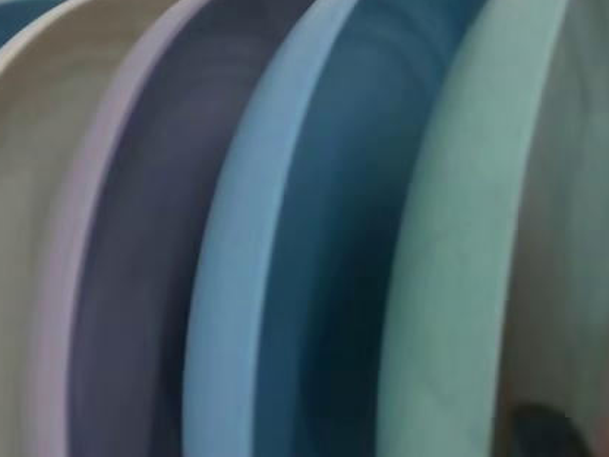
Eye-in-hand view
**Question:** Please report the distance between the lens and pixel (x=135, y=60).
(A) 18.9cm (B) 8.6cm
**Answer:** (A)

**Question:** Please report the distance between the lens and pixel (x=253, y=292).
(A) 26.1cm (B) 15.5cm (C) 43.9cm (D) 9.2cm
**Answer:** (B)

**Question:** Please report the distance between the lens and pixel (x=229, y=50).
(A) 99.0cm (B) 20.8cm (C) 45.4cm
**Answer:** (B)

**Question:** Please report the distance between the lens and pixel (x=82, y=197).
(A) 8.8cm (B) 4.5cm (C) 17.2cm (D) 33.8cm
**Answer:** (C)

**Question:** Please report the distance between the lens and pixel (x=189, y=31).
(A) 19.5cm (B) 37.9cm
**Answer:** (A)

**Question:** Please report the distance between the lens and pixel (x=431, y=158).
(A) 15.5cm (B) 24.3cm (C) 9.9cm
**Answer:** (A)

